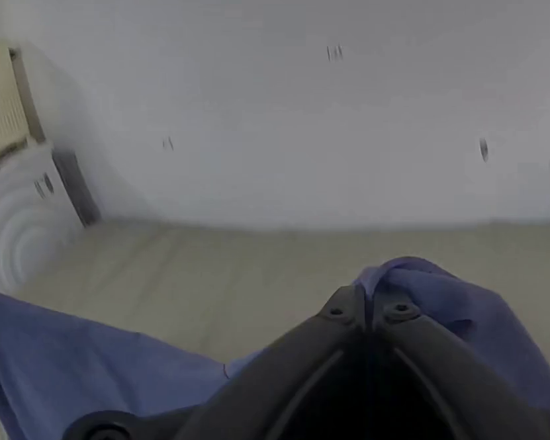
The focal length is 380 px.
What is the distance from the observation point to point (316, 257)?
0.98m

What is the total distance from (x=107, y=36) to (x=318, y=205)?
91.1 cm

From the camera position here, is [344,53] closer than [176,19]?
Yes

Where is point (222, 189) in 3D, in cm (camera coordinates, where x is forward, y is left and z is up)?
(124.5, 17.6, 9.5)

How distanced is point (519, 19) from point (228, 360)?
95.9cm

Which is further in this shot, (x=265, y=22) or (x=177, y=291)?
(x=177, y=291)

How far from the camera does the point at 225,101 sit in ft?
3.45

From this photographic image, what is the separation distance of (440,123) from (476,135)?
98 millimetres

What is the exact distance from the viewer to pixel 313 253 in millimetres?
999

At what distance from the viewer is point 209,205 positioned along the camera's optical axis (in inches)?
51.70

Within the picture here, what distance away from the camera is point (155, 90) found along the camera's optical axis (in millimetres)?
1150

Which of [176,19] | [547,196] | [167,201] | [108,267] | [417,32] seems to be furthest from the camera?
[167,201]

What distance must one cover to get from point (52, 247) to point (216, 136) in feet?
2.94

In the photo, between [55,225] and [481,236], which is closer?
[481,236]

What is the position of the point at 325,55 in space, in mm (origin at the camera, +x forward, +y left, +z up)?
(850, -114, 398)

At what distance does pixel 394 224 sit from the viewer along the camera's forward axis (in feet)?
3.35

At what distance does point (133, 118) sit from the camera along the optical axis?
1.26m

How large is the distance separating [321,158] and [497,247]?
52.0cm

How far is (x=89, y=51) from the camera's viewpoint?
1.20 meters

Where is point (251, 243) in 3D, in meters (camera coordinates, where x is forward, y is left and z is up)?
(1.119, 0.071, -0.069)

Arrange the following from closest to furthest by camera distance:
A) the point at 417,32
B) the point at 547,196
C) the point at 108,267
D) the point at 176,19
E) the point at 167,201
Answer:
the point at 417,32 < the point at 547,196 < the point at 176,19 < the point at 108,267 < the point at 167,201

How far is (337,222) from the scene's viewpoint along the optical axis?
3.666 ft

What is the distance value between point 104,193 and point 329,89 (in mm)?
1160
